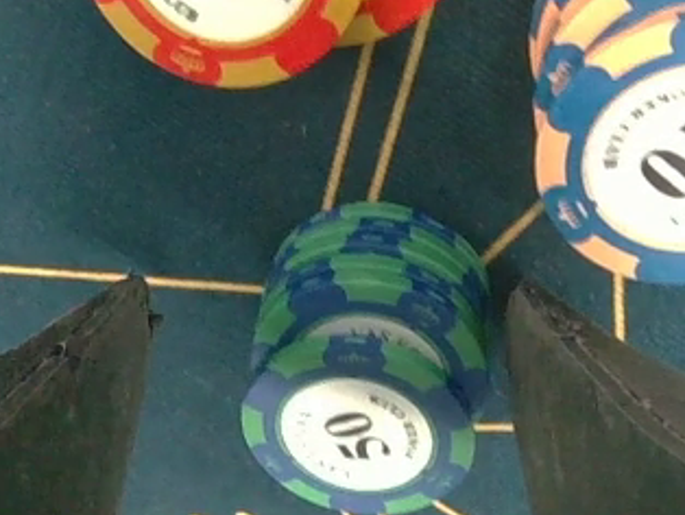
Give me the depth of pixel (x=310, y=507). roughly 19.2 centimetres
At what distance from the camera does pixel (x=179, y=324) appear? roughly 16.8 centimetres
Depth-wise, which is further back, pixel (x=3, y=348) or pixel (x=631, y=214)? pixel (x=3, y=348)
